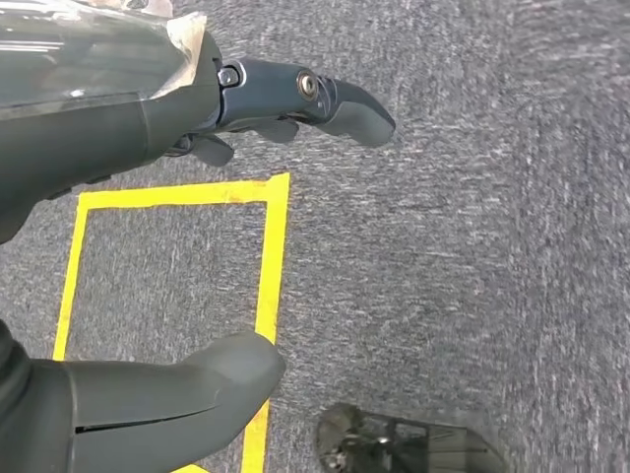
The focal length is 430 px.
Query: If I'm looking through this camera, how far away is point (x=365, y=39)?
Result: ~50.3 cm
Query: What depth does the camera see point (x=598, y=87) at?
Result: ~41.8 cm
Query: Find the depth of point (x=588, y=35).
Result: ~42.7 cm
